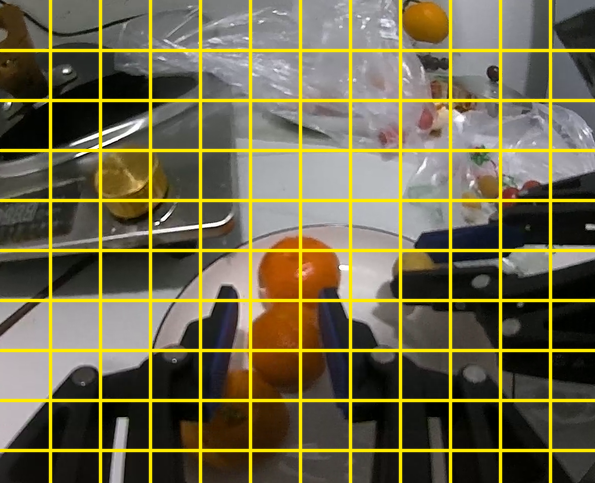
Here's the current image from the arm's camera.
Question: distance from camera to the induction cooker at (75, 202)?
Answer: 0.158 m

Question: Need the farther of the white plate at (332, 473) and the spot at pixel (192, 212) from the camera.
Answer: the spot at pixel (192, 212)

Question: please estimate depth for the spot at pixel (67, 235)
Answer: 0.144 m

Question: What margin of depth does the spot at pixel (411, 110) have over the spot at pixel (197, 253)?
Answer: 0.105 m

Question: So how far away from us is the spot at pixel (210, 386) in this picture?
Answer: 0.074 m

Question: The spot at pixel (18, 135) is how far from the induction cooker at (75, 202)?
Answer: 0.170 m

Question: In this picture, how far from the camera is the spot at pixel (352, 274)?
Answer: 0.195 m

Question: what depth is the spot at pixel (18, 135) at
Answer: 0.203 m

